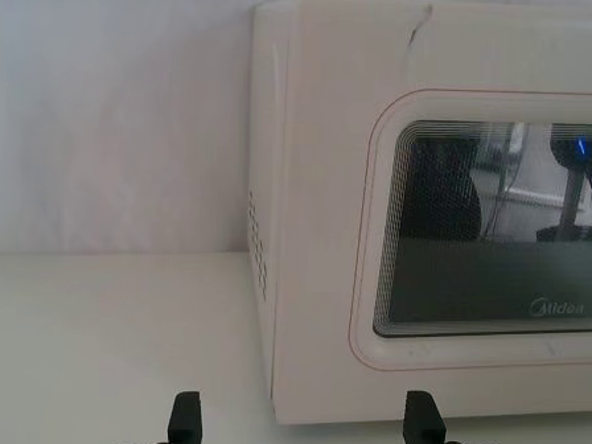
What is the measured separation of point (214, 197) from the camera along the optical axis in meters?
0.55

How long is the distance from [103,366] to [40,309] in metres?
0.10

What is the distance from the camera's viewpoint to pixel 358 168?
260 millimetres

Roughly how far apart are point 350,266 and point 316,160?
6.1cm

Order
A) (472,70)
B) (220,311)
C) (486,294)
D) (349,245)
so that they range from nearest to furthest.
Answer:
(472,70), (349,245), (486,294), (220,311)

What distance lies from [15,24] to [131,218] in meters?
0.21

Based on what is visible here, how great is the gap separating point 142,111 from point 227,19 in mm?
121

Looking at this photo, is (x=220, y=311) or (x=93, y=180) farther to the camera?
(x=93, y=180)

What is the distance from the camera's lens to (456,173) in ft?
0.91

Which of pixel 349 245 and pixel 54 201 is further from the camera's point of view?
pixel 54 201

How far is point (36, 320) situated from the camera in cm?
43.0

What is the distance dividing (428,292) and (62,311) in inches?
12.45

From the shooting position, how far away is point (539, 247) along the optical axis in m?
0.31

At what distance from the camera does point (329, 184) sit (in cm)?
26.2

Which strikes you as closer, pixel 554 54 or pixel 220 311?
pixel 554 54

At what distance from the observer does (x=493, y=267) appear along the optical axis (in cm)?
30.4

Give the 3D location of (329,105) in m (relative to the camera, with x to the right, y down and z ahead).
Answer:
(0.015, -0.055, 0.247)

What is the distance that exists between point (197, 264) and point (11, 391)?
0.22m

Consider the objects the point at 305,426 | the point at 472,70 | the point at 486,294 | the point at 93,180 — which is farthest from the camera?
the point at 93,180

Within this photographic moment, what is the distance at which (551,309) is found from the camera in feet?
1.05

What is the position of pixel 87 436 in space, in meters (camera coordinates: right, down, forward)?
(-0.133, 0.137, 0.325)

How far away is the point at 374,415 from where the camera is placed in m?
0.32

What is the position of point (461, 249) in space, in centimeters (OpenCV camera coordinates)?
(9.2, 1.5, 29.5)
